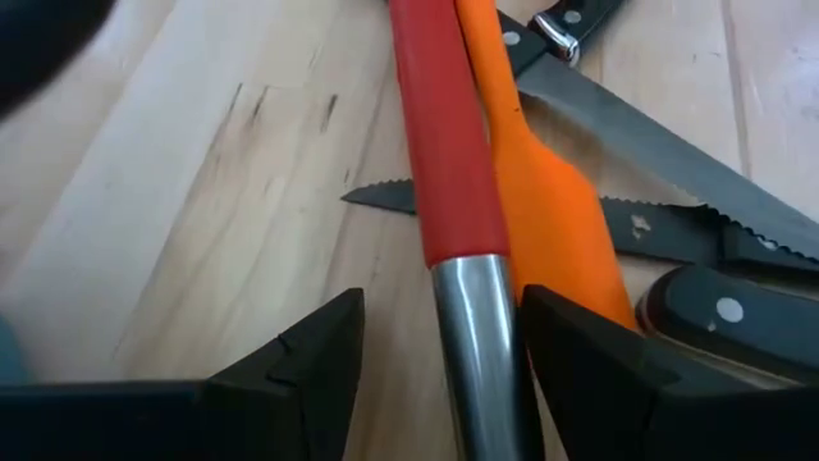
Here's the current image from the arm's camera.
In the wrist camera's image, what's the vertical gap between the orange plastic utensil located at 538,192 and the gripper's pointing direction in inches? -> 1.1in up
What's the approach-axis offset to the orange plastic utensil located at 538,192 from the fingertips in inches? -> 0.6in
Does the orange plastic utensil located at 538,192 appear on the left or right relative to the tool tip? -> Right
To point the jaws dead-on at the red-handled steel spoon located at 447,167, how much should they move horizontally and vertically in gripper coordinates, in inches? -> 0.1in left; 1.4in up
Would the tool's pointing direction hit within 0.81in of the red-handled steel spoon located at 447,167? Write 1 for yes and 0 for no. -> 0
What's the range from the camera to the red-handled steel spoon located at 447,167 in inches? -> 4.1in
